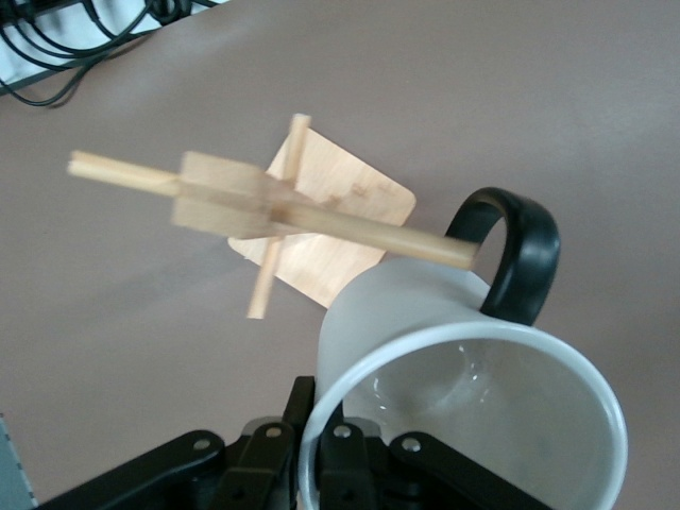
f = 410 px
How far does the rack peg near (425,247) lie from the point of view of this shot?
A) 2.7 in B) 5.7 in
B

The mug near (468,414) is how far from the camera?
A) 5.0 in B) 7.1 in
B

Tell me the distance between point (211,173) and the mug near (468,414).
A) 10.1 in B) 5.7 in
B

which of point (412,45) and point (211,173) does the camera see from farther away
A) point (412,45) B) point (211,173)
A

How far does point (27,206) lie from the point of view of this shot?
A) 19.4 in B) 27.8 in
A

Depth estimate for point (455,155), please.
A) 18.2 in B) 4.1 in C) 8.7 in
A

